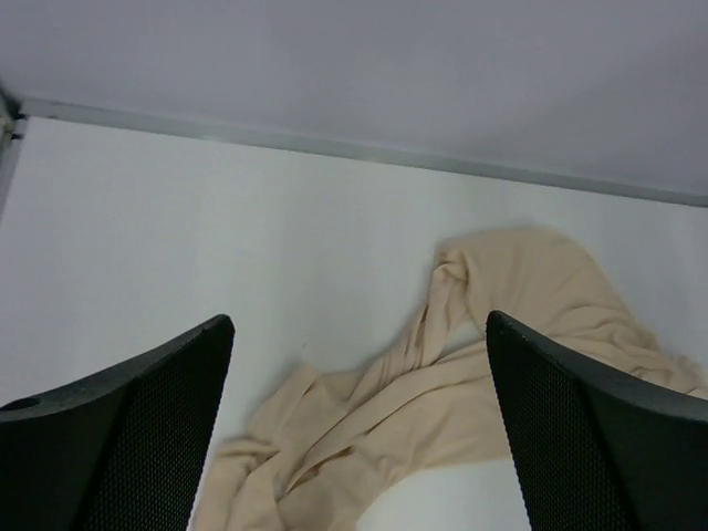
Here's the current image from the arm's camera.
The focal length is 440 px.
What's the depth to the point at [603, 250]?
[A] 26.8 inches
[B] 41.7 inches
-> A
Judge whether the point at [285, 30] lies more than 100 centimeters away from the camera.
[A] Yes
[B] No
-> B
